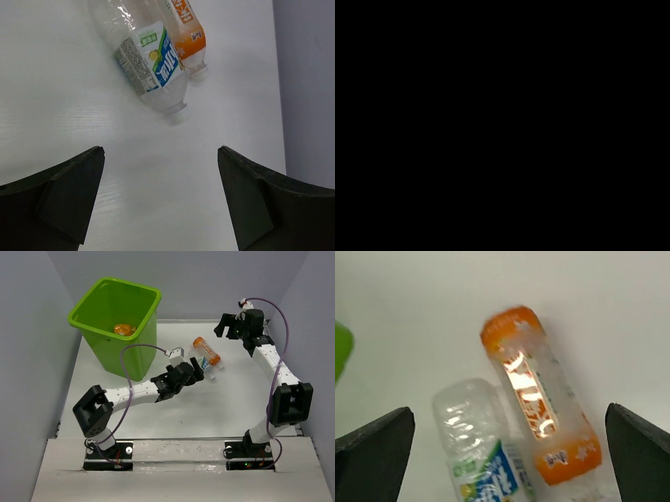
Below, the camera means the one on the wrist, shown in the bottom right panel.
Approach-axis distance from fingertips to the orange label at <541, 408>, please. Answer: Roughly 9.6cm.
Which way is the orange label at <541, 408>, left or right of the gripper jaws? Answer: Right.
